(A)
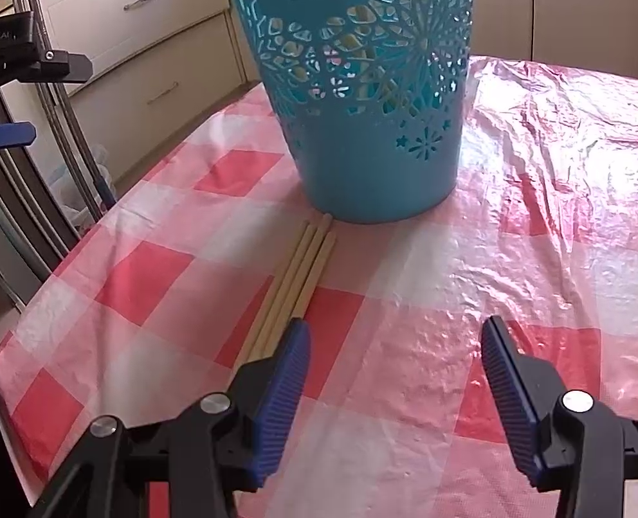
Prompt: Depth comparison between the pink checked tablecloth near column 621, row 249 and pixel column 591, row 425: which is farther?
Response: pink checked tablecloth near column 621, row 249

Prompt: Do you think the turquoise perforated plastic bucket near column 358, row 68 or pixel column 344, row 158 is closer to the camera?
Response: turquoise perforated plastic bucket near column 358, row 68

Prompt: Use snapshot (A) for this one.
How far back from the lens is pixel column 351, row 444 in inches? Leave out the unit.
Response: 5

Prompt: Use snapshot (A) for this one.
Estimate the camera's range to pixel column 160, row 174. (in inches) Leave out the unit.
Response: 13

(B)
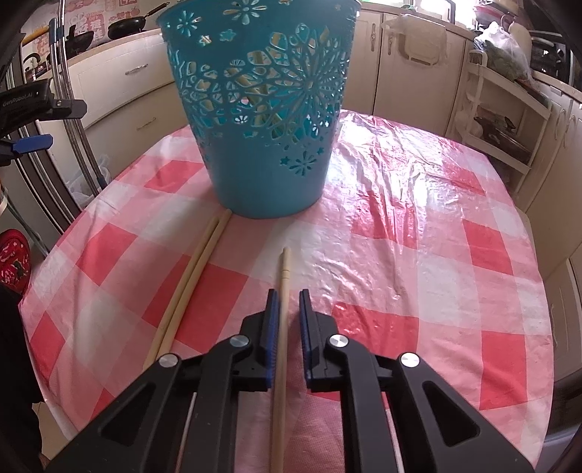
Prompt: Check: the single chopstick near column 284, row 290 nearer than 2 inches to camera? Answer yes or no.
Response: No.

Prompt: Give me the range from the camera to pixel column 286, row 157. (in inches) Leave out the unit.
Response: 5

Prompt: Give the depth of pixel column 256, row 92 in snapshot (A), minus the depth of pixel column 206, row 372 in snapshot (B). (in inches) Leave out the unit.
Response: 14

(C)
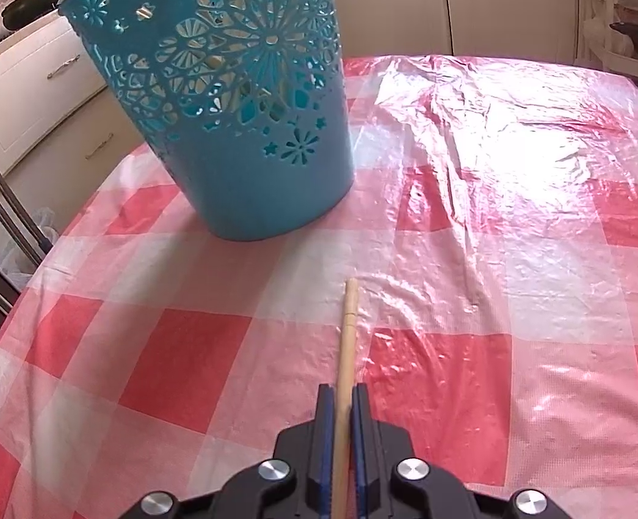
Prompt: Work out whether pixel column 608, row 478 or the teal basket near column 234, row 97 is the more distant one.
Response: teal basket near column 234, row 97

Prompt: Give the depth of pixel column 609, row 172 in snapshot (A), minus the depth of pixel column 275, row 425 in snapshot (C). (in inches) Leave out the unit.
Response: 3

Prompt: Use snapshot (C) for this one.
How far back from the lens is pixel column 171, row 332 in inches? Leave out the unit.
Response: 7

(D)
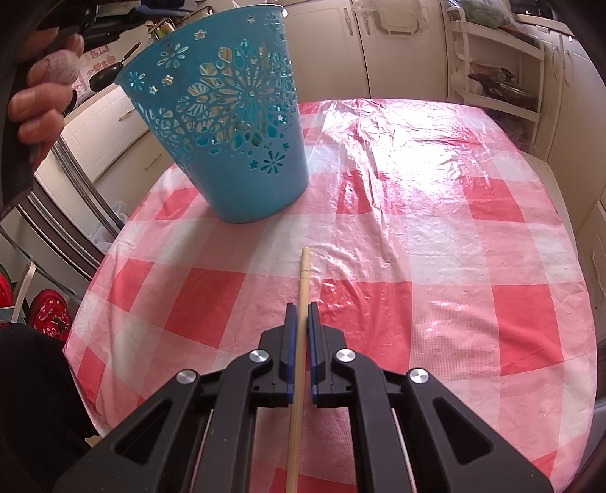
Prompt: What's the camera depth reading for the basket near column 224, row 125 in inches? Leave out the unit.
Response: 5

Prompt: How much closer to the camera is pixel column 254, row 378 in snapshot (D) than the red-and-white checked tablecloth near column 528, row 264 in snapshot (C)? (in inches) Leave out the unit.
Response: 3

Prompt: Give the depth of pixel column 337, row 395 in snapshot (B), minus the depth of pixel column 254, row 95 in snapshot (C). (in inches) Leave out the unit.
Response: -2

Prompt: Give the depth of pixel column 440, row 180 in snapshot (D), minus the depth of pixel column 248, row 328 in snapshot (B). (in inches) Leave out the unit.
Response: 3

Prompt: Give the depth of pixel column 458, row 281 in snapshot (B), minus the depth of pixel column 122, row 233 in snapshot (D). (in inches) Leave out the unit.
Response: -5

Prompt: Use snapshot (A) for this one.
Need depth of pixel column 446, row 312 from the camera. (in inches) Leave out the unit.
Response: 7

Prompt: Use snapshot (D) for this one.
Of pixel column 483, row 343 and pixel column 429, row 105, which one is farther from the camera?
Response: pixel column 429, row 105

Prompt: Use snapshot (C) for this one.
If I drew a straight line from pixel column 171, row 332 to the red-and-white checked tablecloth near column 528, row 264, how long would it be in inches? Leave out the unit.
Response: 7

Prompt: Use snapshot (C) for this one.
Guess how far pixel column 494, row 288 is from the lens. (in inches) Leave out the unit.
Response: 6

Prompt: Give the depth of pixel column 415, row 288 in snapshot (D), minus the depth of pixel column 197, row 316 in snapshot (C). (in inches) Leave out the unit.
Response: -2

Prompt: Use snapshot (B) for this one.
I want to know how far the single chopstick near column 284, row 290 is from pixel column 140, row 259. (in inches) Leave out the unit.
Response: 5

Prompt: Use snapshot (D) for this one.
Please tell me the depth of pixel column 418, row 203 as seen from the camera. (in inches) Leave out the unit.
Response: 6

